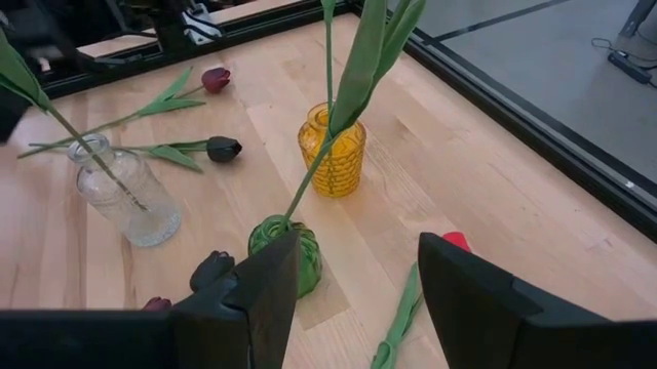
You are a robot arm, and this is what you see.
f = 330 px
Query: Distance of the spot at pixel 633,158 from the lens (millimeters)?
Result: 1484 mm
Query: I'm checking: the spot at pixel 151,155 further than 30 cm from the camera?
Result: yes
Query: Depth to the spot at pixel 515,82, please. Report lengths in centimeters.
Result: 188.6 cm
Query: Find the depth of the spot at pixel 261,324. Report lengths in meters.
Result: 0.064 m
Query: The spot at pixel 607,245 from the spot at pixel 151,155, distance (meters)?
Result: 0.551 m
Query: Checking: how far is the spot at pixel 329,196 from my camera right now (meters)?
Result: 0.388 m
